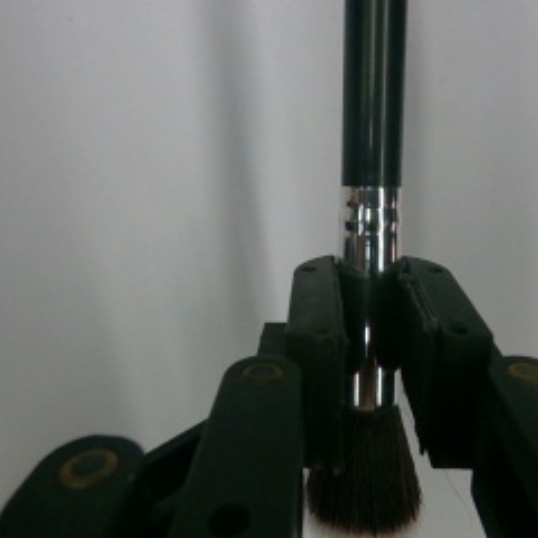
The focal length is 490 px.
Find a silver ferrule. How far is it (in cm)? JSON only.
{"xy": [370, 205], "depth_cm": 8.8}
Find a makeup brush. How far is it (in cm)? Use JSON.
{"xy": [362, 496], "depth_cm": 8.4}
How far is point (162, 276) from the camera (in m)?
0.157
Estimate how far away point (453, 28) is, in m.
0.156
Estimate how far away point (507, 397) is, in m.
0.066
